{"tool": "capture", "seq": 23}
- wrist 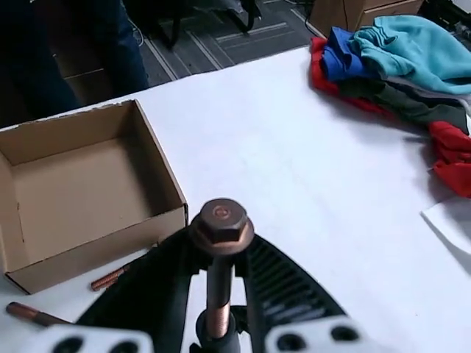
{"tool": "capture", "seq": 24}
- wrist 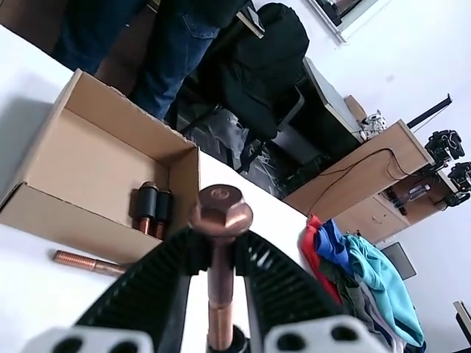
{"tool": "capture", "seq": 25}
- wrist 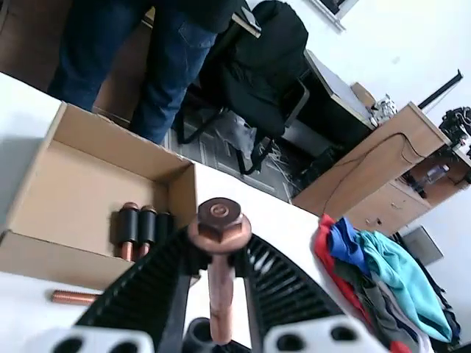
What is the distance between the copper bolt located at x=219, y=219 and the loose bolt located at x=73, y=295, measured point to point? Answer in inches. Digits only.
8.1

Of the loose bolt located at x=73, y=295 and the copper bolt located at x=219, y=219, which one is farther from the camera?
loose bolt

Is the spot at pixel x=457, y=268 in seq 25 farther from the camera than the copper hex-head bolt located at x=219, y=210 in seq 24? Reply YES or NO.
YES

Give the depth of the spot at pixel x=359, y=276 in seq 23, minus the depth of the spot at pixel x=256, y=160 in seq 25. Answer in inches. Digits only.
-65.7

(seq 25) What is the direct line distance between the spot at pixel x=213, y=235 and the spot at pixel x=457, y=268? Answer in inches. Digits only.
110.4

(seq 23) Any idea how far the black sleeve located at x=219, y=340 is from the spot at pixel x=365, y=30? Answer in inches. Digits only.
18.3

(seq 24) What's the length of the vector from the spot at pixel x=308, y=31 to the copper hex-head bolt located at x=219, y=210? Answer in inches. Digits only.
87.0

